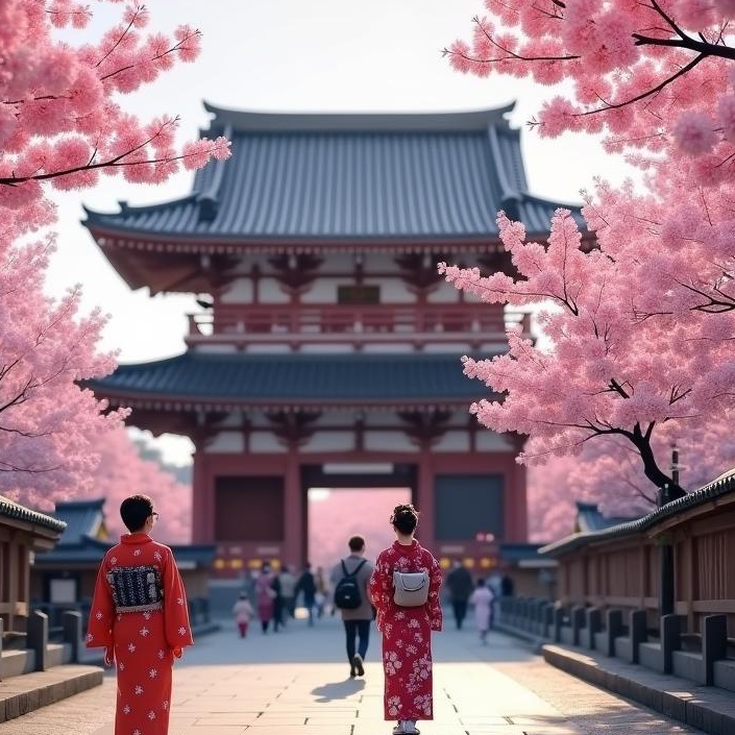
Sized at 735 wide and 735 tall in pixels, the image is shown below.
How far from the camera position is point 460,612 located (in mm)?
35157

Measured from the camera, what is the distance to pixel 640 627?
57.7 feet

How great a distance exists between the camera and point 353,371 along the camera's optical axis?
122ft

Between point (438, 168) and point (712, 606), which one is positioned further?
point (438, 168)

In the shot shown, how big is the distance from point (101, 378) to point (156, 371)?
1.76m

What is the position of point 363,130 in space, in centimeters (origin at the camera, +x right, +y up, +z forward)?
(-12, 707, 4497)

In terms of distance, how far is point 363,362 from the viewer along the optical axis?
37746 mm

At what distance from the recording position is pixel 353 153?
43811mm

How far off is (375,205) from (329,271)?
105 inches

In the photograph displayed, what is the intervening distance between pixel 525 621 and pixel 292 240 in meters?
11.8

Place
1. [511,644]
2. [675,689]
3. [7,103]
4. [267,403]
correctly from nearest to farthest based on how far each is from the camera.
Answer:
[7,103] < [675,689] < [511,644] < [267,403]

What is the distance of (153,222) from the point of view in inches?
1514

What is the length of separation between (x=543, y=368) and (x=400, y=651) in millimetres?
9058

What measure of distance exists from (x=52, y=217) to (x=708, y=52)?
13525mm

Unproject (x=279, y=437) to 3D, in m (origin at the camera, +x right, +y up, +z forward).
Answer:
(-2.17, -1.73, 37.58)

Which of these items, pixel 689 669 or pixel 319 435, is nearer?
pixel 689 669

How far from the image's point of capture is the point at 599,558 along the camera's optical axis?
23204 mm

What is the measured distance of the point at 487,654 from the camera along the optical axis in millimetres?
25140

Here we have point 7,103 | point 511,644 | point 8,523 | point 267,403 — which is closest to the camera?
point 7,103

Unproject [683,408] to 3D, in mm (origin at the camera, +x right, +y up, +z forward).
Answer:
(3740, -479, 17992)

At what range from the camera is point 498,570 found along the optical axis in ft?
121

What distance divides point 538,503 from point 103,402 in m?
41.7

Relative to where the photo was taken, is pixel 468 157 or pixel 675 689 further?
pixel 468 157
